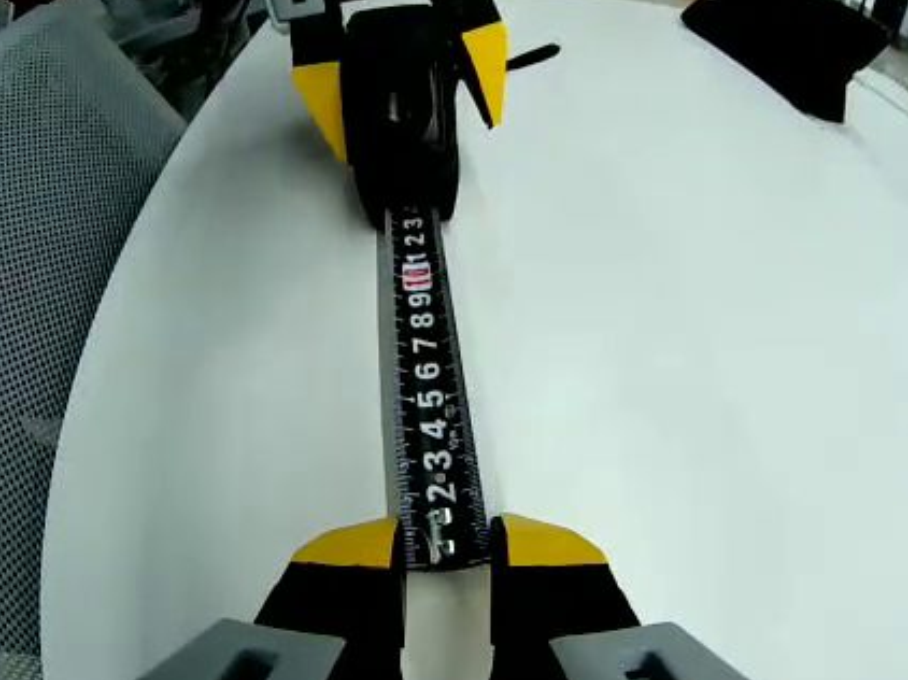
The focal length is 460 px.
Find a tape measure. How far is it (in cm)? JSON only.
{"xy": [442, 513], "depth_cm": 11.4}
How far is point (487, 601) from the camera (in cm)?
11.1
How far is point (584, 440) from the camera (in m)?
0.14
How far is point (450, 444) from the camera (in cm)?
12.9
